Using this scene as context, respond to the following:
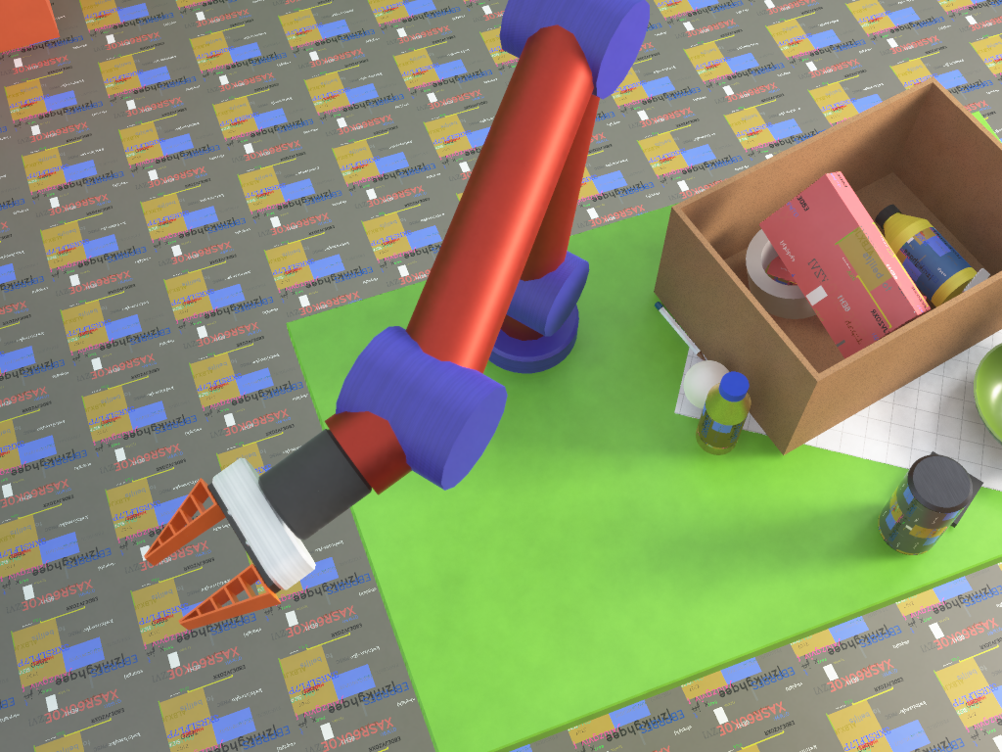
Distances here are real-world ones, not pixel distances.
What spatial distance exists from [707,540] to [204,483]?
59.9 centimetres

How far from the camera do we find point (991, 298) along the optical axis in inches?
55.54

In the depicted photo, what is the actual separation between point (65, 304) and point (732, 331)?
1466 mm

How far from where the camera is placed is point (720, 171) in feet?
8.482

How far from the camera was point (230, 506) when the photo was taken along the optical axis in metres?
1.010

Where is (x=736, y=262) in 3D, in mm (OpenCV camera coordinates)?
(292, -140, 1579)

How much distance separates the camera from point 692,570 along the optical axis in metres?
1.380

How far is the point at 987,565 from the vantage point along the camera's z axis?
1.408 m

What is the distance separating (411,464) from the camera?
100.4 cm

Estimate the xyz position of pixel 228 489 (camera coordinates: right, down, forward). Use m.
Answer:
(-0.218, 0.090, 1.019)

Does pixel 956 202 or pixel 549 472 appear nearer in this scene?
pixel 549 472

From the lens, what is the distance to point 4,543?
2.163 m

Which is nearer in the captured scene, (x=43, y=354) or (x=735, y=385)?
(x=735, y=385)

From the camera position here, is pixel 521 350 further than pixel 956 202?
No

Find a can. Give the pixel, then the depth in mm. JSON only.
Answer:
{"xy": [925, 504], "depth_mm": 1292}

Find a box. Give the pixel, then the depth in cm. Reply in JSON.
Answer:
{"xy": [843, 264], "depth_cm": 138.2}

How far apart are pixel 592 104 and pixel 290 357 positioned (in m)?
1.259

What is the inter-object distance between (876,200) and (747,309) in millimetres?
375

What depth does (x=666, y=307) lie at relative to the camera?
5.076 ft
